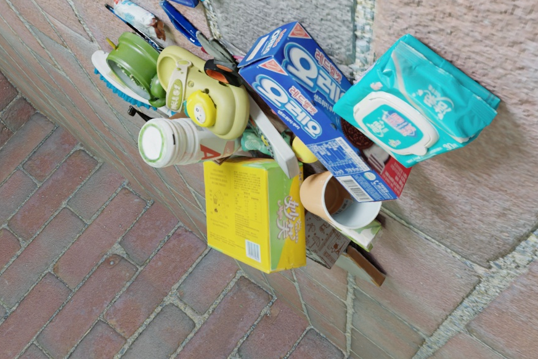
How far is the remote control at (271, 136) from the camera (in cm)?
75.3
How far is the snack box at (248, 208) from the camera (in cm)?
90.2
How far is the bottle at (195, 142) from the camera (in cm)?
83.2
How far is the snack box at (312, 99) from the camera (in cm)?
57.1
